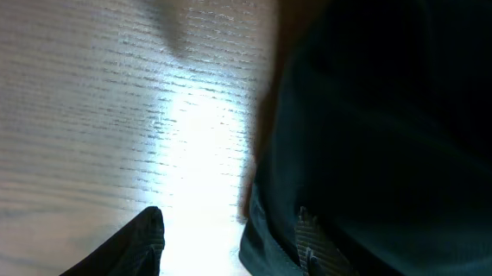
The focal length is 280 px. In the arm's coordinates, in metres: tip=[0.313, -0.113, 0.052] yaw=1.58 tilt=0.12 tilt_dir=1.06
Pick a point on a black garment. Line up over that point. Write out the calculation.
Black garment: pixel (385, 159)
Where the gripper would land: (217, 126)
Offset right in the picture ≈ 0.071 m
Offset up in the picture ≈ 0.003 m
Picture right, in the arm's axes = (cos(yaw), sin(yaw)) = (cos(1.58), sin(1.58)) = (-0.009, 1.000)
Picture up, in the arm's axes = (-sin(yaw), cos(yaw)) = (-1.000, -0.009)
Move = offset right * picture right + offset up * picture up = 0.071 * (-0.009, 1.000) + 0.003 * (-1.000, -0.009) = (-0.004, 0.071) m
New position = tip + move = (0.313, -0.113) + (-0.004, 0.071) = (0.309, -0.042) m
Distance to move = sqrt((-0.004)^2 + 0.071^2) = 0.071 m
Already lined up (within 0.02 m)? 0.071 >= 0.02, so no
